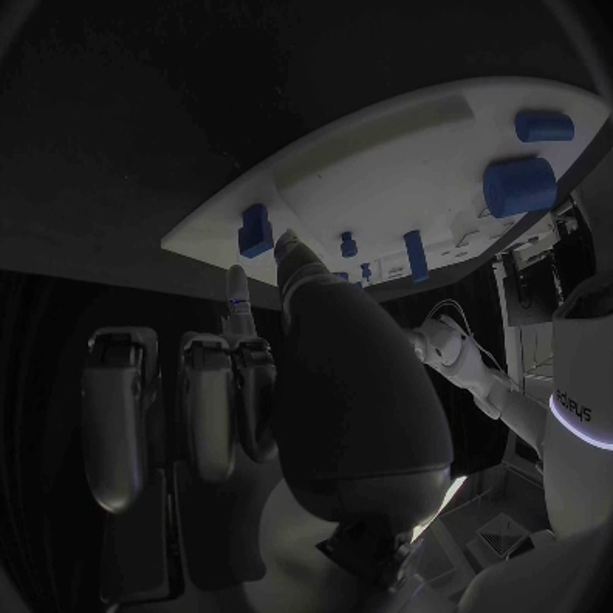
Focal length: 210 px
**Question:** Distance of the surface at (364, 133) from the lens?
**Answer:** Maybe 9.0 cm.

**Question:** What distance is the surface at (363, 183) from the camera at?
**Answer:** The camera is 11.2 cm from the surface at (363, 183).

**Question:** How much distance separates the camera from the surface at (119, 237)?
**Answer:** 12.5 cm.

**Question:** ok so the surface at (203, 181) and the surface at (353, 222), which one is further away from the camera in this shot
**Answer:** The surface at (353, 222) is deeper.

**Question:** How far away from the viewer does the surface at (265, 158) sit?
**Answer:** Looks like 11.0 cm.

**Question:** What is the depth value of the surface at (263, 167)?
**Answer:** Around 10.9 cm.

